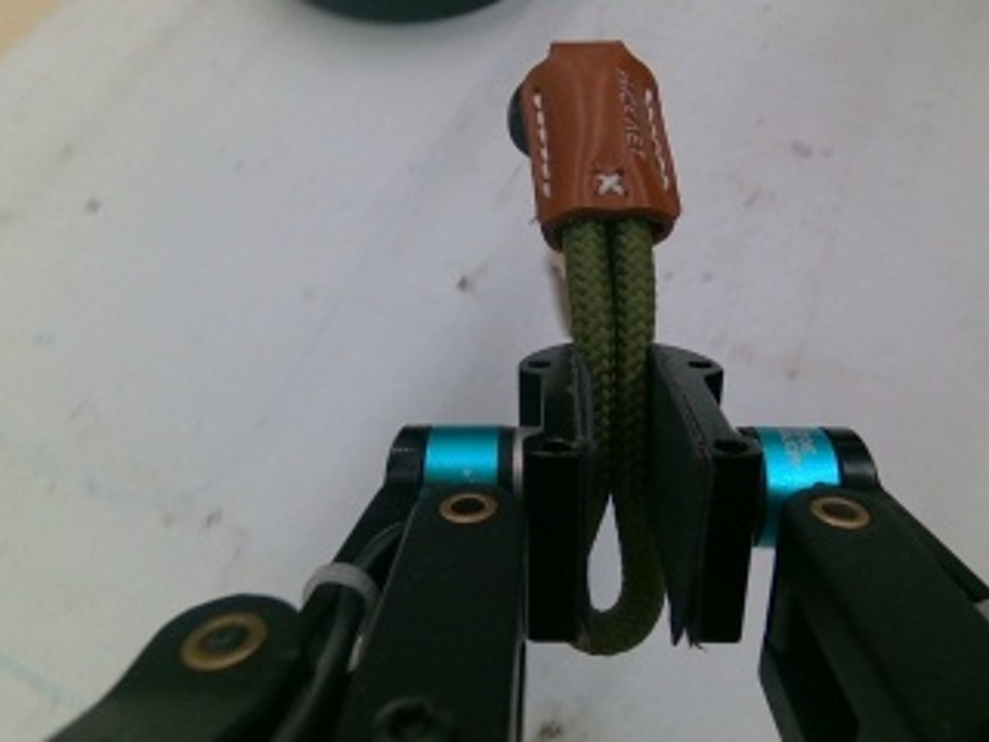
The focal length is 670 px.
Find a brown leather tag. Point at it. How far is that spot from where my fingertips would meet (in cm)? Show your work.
Where the fingertips would meet: at (607, 415), depth ≈ 11.4 cm
Brown leather tag: at (588, 94), depth ≈ 9.8 cm
Forward = object depth - fingertip depth = 9.8 - 11.4 = -1.6 cm
Right of the fingertips ≈ -0.4 cm
Down from the fingertips ≈ -4.8 cm
Total distance = √(forward² + right² + down²) = √((-1.6)² + (-0.4)² + (-4.8)²) = 5.1 cm
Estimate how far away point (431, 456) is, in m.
0.076
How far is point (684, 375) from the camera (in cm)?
8.8
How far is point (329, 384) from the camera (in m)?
0.233
